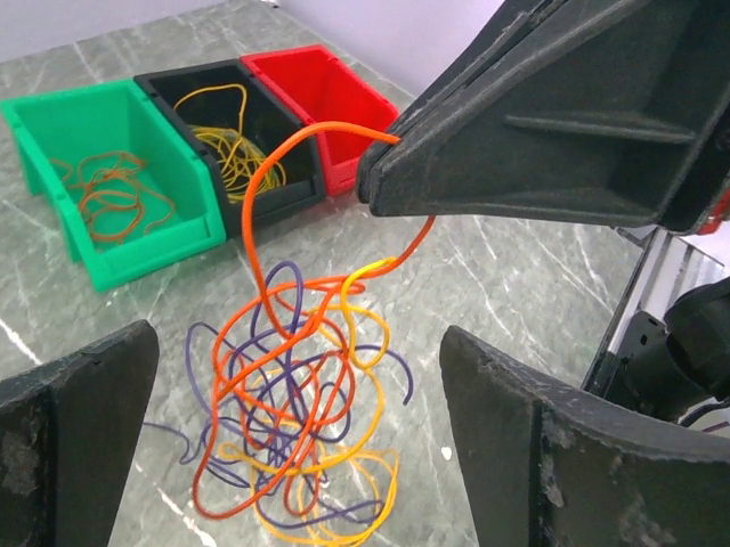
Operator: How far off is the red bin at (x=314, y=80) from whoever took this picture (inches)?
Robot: Roughly 23.8 inches from the viewpoint.
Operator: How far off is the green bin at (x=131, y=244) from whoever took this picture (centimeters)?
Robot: It's roughly 37.8 centimeters from the lens.
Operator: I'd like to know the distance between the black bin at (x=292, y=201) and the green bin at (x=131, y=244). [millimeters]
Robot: My estimate is 164 millimeters.
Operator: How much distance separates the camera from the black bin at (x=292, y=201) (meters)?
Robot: Maybe 0.485 meters.
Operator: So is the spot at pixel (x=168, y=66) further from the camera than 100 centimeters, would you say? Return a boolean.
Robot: false
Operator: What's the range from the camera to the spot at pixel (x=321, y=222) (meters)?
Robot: About 0.523 meters from the camera.
